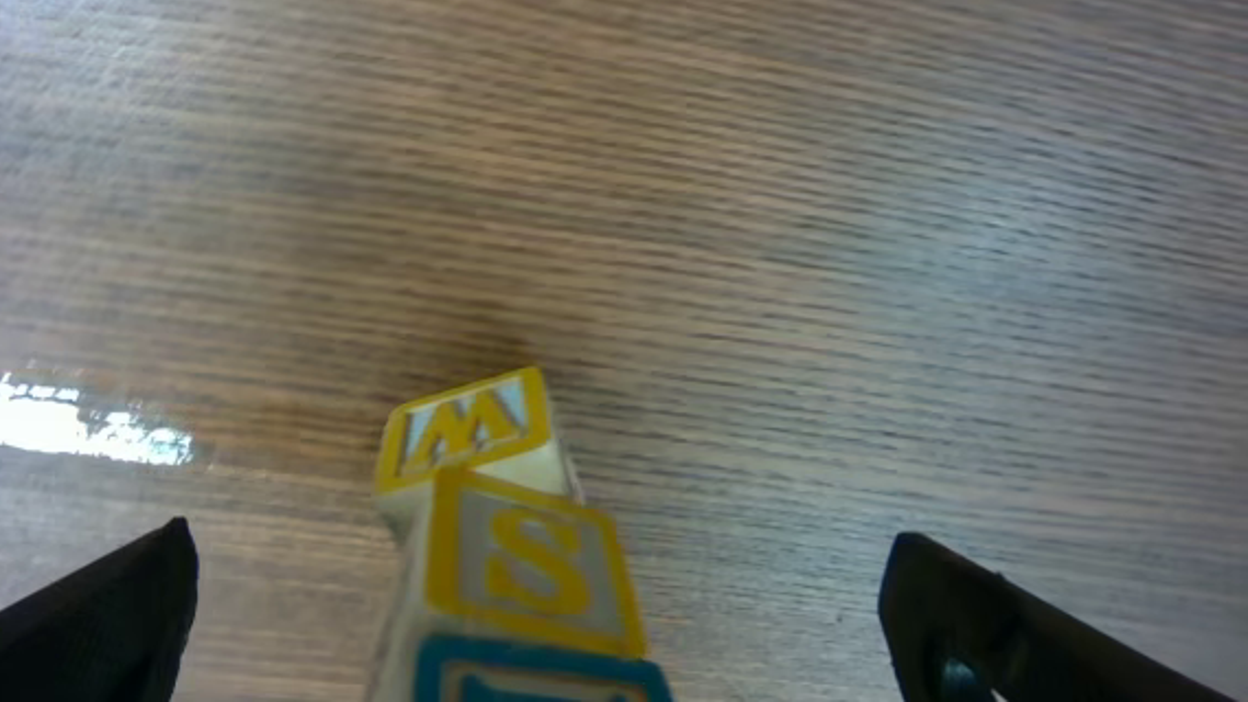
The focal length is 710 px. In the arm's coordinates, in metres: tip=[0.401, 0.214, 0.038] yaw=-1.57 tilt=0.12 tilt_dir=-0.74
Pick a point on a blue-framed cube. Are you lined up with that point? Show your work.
Blue-framed cube: at (470, 670)
Where the gripper would land: (538, 566)
Offset right in the image ≈ -0.009 m
Offset up in the image ≈ 0.003 m
Image right, in the arm's axes = (cos(yaw), sin(yaw)) = (cos(-1.57), sin(-1.57)) = (0.001, -1.000)
Image up, in the arm's axes = (-sin(yaw), cos(yaw)) = (1.000, 0.001)
Move = offset right × image right + offset up × image up = -0.009 × (0.001, -1.000) + 0.003 × (1.000, 0.001) = (0.003, 0.009) m
Goal = tip + move = (0.401, 0.214) + (0.003, 0.009) = (0.404, 0.223) m
Distance to move = √(0.003² + 0.009²) = 0.009 m
Lined up (within 0.02 m)? 0.009 < 0.02, so yes
